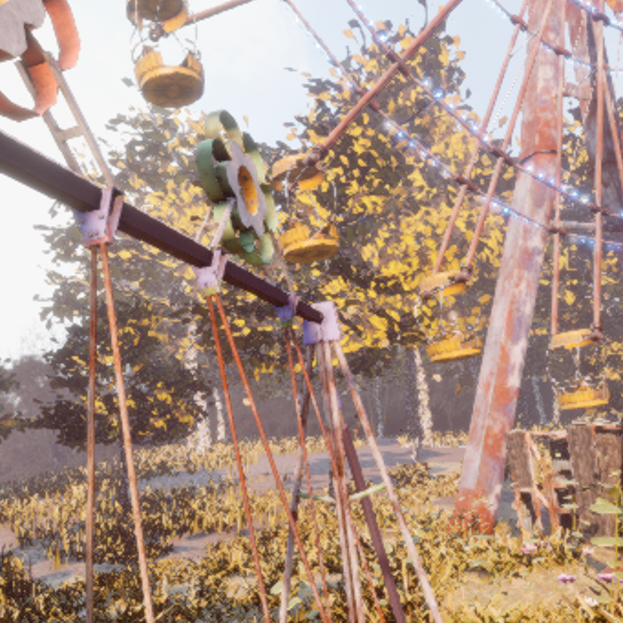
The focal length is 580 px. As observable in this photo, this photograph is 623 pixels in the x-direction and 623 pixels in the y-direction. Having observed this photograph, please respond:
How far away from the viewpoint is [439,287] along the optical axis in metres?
19.1

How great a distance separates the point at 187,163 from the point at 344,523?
203 ft

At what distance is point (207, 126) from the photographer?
4.64m

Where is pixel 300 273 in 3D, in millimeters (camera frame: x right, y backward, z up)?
(-454, -35054, 2013)

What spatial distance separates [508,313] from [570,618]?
585 inches

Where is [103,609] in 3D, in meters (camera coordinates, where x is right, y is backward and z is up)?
(-6.19, -17.19, -9.01)

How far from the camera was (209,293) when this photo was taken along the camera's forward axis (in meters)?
4.05

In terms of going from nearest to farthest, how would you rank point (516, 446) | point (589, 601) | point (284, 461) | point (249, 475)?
point (589, 601), point (516, 446), point (249, 475), point (284, 461)

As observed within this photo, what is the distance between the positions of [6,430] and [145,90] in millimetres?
28502

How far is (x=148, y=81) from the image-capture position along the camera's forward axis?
1614 centimetres

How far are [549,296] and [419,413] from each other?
17312mm

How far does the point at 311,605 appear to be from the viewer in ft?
45.7

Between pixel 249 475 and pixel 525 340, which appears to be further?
pixel 249 475

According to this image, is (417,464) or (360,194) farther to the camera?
(417,464)

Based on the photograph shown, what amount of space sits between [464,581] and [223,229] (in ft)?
45.8

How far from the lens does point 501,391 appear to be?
72.3 feet

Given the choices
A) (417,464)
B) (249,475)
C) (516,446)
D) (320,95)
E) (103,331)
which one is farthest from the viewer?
(320,95)

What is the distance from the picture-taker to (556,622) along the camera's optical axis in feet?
32.2

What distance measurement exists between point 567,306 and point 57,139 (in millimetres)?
52599

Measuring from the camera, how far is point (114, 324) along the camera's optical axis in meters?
2.92

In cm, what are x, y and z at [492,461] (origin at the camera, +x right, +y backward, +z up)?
(699, -2130, -580)

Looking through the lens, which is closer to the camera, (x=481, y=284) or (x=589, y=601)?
(x=589, y=601)

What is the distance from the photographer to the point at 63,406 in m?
28.7
